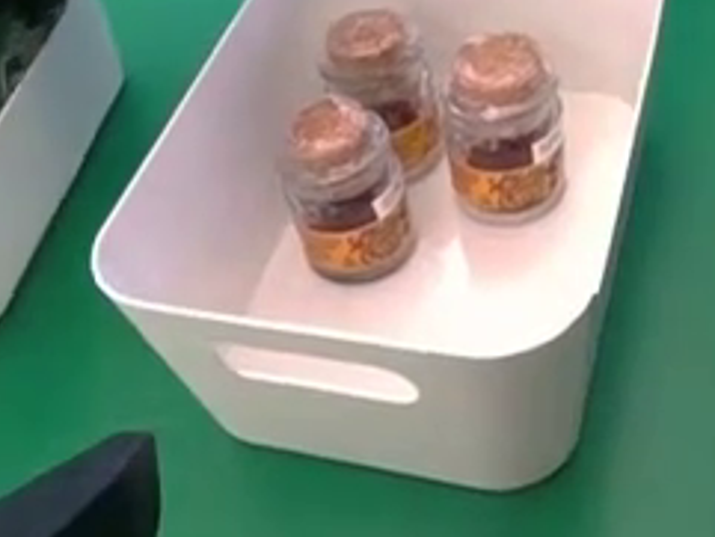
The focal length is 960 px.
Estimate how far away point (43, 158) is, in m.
0.399
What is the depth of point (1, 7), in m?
0.363
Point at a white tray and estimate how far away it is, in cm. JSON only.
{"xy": [413, 375], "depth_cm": 24.0}
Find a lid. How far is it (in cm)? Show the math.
Position in the image: (499, 72)
Opposite edges: (452, 69), (550, 69)
Apparent span = 550 - 452 = 98 px
True span ≈ 3.2 cm
Distance from the camera = focal length · true span / apparent span = 960 · 3.2 / 98 = 31.3 cm
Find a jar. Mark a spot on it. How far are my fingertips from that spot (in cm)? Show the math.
Where the fingertips would meet: at (429, 484), depth ≈ 11.0 cm
Jar: at (342, 173), depth ≈ 31.1 cm
Forward = object depth - fingertip depth = 31.1 - 11.0 = 20.1 cm
Right of the fingertips ≈ -0.9 cm
Down from the fingertips ≈ -6.5 cm
Total distance = √(forward² + right² + down²) = √(20.1² + (-0.9)² + (-6.5)²) = 21.1 cm
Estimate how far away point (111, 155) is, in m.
0.437
